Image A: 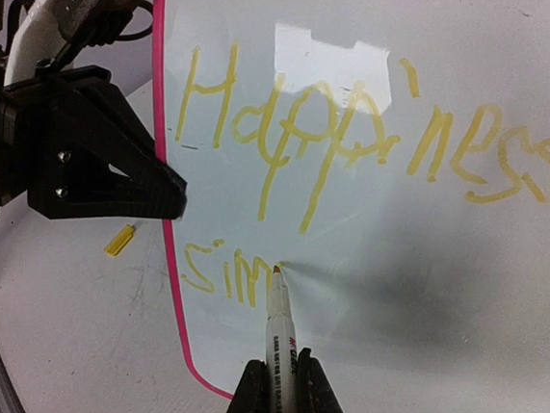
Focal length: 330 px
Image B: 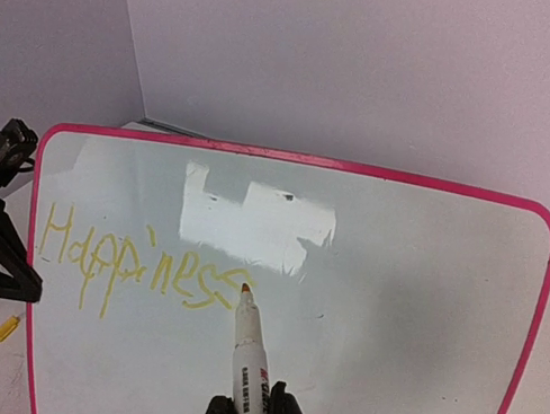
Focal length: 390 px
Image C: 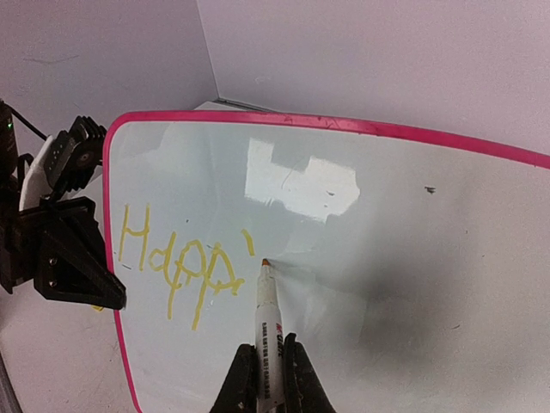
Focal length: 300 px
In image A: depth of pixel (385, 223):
12cm
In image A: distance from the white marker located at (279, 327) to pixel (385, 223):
6cm
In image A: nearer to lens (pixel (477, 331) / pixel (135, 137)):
pixel (477, 331)
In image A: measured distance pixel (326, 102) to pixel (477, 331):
12cm
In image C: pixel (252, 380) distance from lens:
7cm
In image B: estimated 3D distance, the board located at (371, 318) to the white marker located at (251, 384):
13cm
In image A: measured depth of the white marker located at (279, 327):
11cm
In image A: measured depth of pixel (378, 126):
11cm
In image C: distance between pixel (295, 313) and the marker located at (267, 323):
5cm
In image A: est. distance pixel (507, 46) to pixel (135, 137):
16cm
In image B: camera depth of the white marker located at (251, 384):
9cm
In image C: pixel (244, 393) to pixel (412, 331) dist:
10cm
